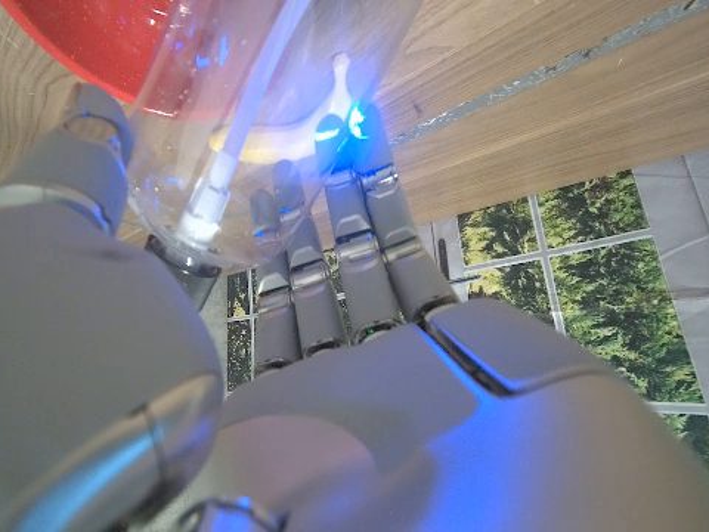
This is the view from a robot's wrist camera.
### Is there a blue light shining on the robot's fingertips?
Yes, a bright blue light shines on the fingertips.

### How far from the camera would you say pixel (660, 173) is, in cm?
49.5 cm

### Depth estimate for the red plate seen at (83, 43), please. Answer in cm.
20.1 cm

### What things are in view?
Robotic hand, clear container with a tube, red round dish, yellow curved object, wooden surface, picture of trees

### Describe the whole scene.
A grey robotic hand reaches toward a clear container with a white tube inside, near a wooden surface. Part of a round red object and something yellow can be seen behind the container. Below the wood is a printed picture of green trees behind white window bars.

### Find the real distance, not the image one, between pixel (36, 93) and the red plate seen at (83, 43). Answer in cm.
15.8 cm

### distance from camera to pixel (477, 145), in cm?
43.0 cm

